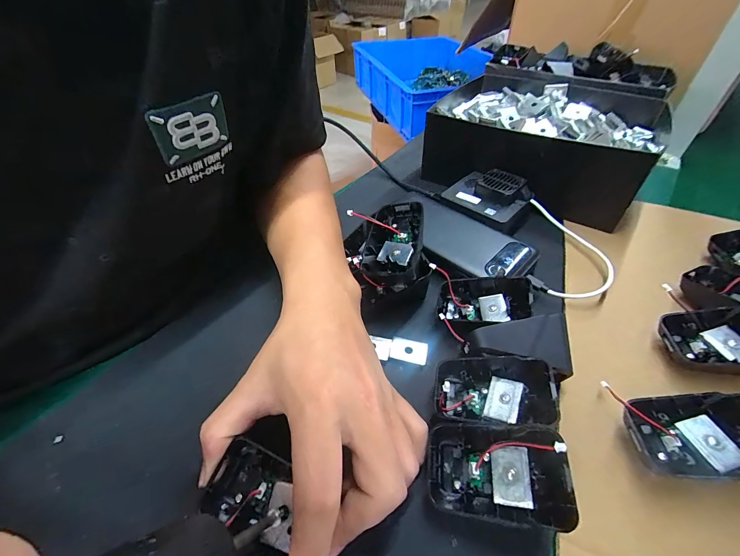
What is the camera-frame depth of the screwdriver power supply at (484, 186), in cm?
34.8
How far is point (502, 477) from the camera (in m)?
0.170
